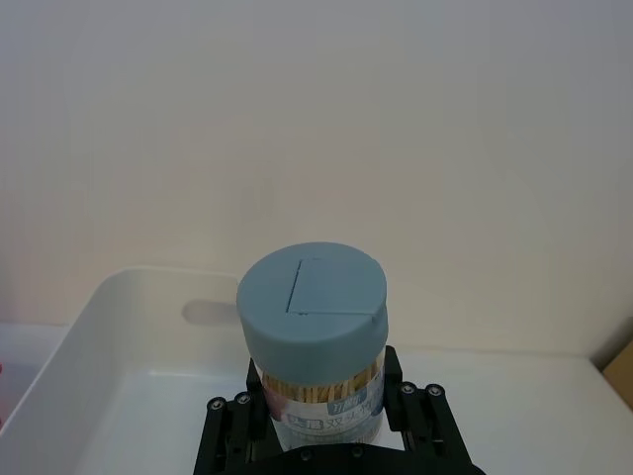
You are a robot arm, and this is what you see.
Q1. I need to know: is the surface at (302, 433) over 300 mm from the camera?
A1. no

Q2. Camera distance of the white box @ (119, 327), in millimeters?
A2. around 320 mm

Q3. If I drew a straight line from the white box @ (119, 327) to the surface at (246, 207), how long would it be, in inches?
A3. around 5.7 in

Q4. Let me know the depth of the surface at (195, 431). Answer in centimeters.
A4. around 32.7 cm

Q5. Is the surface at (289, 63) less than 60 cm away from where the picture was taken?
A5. yes

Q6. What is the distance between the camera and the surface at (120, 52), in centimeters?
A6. around 26.1 cm

